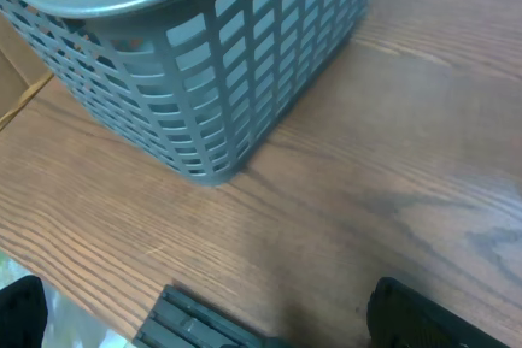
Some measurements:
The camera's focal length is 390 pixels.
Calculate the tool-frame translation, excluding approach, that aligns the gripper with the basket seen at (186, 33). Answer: 10 millimetres left; 38 millimetres up
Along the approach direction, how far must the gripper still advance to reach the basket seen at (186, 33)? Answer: 166 millimetres
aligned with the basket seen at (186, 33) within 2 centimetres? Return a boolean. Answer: false
